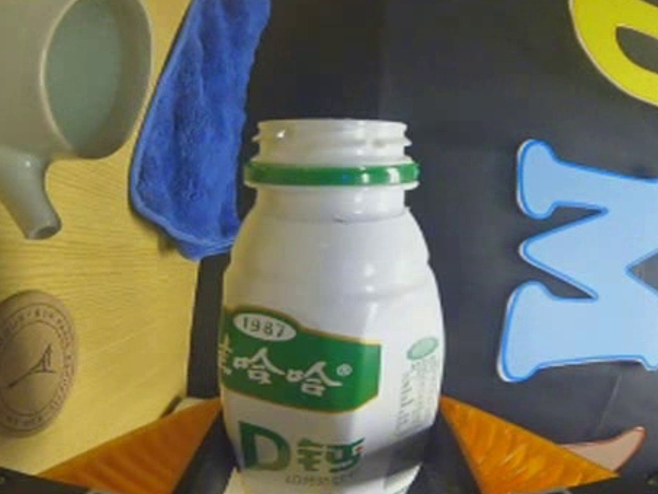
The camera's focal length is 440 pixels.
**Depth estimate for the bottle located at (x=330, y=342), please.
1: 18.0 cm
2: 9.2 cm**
2

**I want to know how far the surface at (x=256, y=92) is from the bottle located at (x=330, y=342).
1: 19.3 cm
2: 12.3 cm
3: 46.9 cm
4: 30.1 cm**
3

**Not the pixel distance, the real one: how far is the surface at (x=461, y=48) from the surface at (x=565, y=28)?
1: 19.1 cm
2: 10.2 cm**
1

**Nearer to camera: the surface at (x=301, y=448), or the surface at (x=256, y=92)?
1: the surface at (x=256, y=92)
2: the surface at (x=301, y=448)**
2

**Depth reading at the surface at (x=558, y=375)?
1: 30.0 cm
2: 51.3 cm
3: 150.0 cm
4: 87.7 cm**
2

